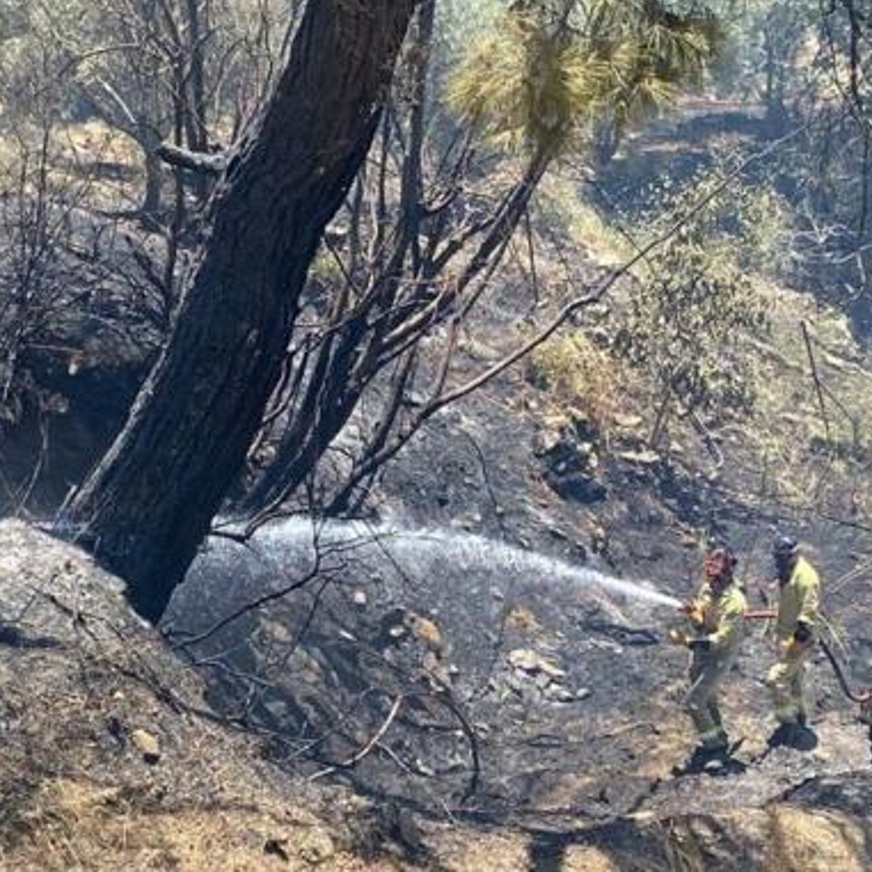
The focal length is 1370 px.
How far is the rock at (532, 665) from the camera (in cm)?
818.0
